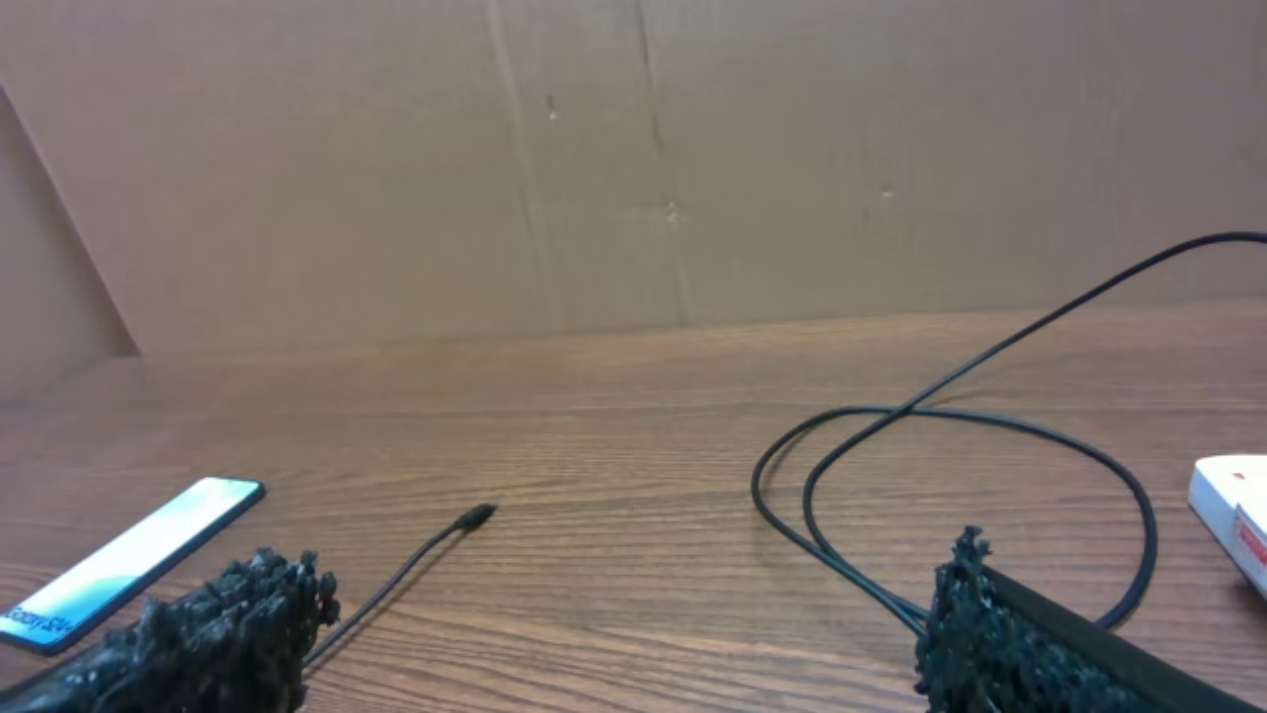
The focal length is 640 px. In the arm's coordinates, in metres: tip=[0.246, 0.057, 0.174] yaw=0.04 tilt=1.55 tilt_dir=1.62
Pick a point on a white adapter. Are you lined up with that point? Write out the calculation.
White adapter: pixel (1230, 478)
Where the gripper would land if lowered vertically: below the image
Error right in the image: about 0.264 m
Error up in the image: about 0.185 m
Image right, in the arm's axes = (cos(yaw), sin(yaw)) = (cos(0.04), sin(0.04)) = (0.999, 0.040)
Image up, in the arm's axes = (-sin(yaw), cos(yaw)) = (-0.040, 0.999)
Move = error right * image right + error up * image up = 0.264 * (0.999, 0.040) + 0.185 * (-0.040, 0.999) = (0.256, 0.195) m
Goal = tip + move = (0.246, 0.057) + (0.256, 0.195) = (0.502, 0.252) m
Length of the move = sqrt(0.256^2 + 0.195^2) = 0.322 m
Lined up (within 0.02 m)? 0.322 >= 0.02, so no
